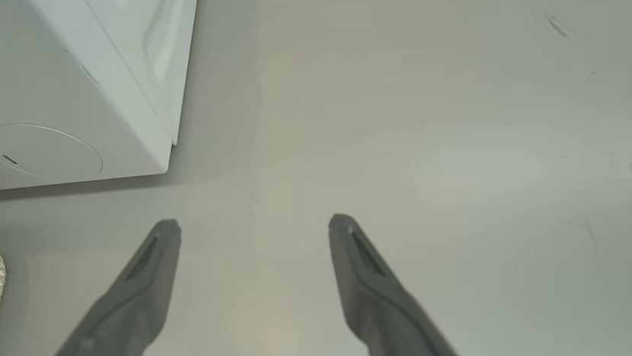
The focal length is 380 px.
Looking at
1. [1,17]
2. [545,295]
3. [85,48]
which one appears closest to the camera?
[1,17]

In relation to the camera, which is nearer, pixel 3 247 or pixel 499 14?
pixel 3 247

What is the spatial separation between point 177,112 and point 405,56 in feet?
0.94

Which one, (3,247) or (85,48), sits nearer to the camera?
(85,48)

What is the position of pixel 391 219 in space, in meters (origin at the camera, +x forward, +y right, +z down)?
(0.381, 0.071, 0.041)

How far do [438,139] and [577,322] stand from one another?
19.8 centimetres

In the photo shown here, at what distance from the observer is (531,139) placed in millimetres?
418

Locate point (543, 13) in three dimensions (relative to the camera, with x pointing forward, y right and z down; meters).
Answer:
(0.510, 0.277, -0.203)

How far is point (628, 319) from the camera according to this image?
12.93 inches

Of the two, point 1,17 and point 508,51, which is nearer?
point 1,17

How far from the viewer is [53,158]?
34.7cm

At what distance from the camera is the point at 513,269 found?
1.157 feet

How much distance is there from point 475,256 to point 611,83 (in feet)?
0.85

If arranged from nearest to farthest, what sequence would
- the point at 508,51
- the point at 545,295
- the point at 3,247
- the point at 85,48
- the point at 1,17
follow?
the point at 1,17, the point at 85,48, the point at 545,295, the point at 3,247, the point at 508,51

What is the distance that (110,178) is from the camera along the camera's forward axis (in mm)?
390

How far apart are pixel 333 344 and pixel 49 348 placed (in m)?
0.27

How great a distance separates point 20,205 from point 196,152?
0.23 metres

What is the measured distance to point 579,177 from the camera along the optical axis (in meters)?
0.39

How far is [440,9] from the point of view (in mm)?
527

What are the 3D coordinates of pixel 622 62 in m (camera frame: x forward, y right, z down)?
(0.462, 0.333, -0.126)

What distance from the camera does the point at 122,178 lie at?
0.42 meters

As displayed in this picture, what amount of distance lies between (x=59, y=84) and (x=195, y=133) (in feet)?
0.64

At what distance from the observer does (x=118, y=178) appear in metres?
0.42
